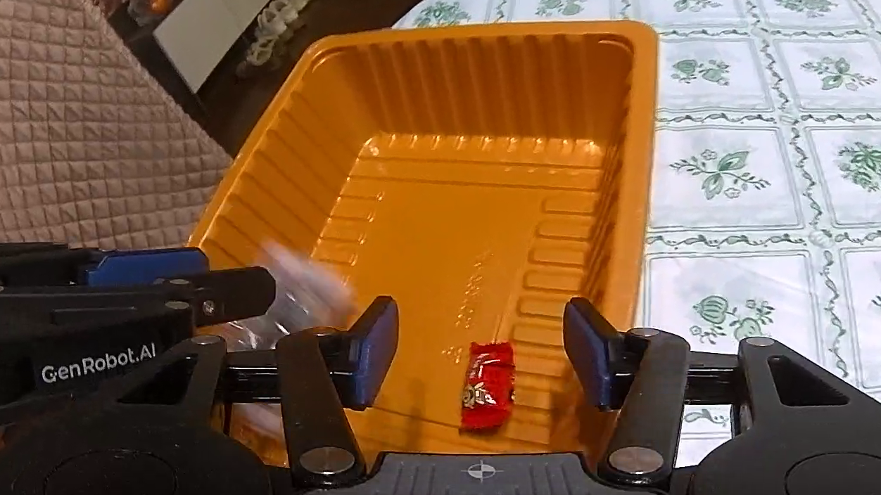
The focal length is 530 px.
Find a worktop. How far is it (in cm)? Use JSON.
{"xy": [799, 91], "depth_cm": 28.6}
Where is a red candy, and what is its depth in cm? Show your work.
Position in the image: (487, 375)
Edge pixels: (463, 385), (513, 389)
Span in the image = sqrt((513 - 463)^2 + (389 - 385)^2) = 50 px
Real span ≈ 2.1 cm
Depth = focal length * real span / span in the image = 530 * 2.1 / 50 = 22.3 cm
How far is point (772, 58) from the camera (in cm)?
30.9
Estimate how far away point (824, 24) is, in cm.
31.7
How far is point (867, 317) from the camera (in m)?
0.19
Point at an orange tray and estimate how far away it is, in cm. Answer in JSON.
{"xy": [637, 147], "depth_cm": 20.6}
